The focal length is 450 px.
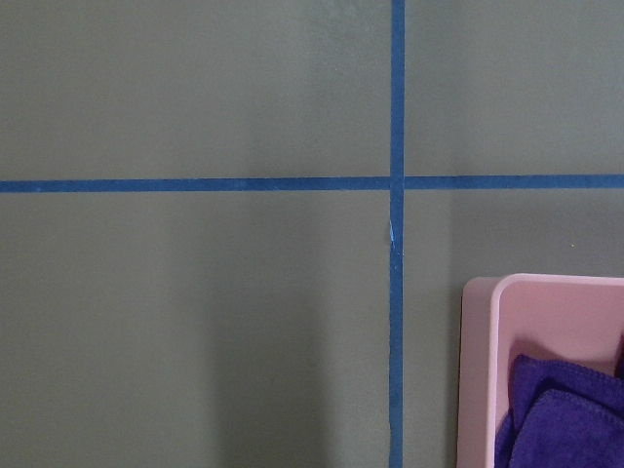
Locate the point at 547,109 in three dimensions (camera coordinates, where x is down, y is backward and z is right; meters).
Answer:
(-0.090, -0.331, 0.172)

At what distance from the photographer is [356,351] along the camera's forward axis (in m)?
0.341

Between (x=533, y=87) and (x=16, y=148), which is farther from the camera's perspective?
(x=16, y=148)

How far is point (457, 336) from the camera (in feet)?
1.097

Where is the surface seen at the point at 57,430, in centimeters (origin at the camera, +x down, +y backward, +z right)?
(16.0, -36.2, -20.7)

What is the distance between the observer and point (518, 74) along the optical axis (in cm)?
33.3

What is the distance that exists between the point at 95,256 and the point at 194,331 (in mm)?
101

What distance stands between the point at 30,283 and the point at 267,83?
25.1 cm

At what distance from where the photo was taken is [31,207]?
367 mm

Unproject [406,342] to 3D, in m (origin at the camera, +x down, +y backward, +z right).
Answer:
(0.083, -0.338, 0.070)

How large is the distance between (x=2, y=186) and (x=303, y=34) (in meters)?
0.275

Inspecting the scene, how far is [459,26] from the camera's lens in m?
0.338

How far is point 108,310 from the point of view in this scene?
36.0cm

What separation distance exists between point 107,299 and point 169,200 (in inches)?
3.70

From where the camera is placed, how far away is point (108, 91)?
362 millimetres

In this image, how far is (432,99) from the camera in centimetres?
33.9

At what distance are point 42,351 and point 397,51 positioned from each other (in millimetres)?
368

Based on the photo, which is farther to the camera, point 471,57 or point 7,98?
point 7,98

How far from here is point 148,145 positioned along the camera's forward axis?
14.12 inches

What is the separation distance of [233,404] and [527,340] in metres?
0.225

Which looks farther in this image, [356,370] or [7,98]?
[7,98]
